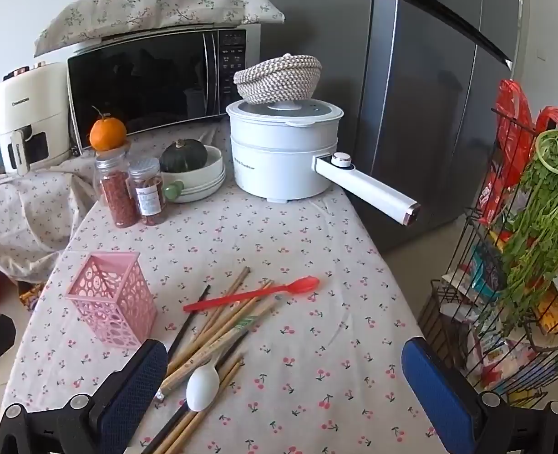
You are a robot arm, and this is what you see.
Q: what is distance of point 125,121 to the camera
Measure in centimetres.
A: I'd say 58.1cm.
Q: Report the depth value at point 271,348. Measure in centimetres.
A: 30.9cm.
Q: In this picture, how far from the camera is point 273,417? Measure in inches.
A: It's about 9.3in away.
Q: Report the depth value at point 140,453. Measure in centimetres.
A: Roughly 18.8cm from the viewpoint.
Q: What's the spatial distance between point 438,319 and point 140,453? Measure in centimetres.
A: Around 54.4cm.
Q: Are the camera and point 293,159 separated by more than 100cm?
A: no
